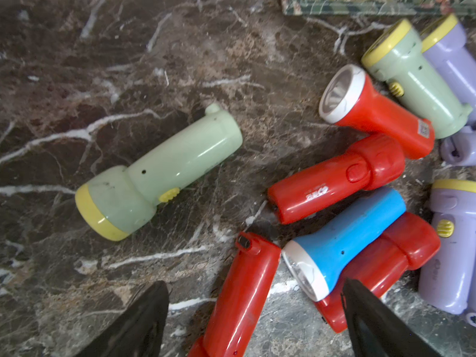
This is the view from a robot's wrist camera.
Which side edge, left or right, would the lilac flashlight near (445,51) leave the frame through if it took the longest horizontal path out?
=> left
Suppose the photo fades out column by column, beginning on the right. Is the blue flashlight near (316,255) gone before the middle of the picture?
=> yes
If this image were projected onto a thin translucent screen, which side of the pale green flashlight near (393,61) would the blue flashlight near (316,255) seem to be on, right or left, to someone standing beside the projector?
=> left
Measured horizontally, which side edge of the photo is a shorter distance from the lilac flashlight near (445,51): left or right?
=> right
